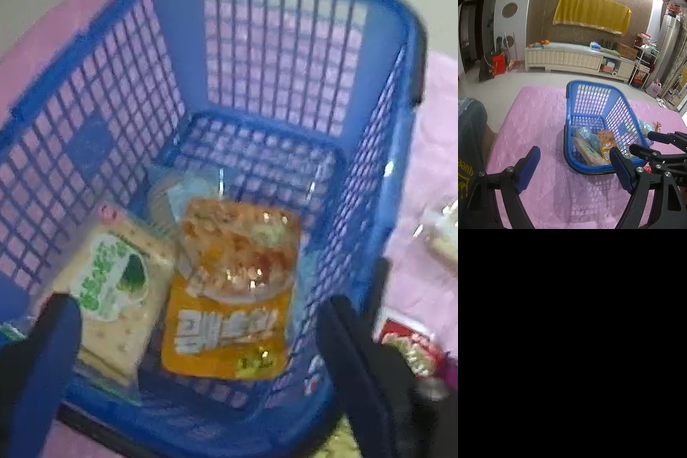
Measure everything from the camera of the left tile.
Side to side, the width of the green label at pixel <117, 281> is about 0.033 m.
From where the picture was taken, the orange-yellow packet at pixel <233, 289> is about 0.215 m away.
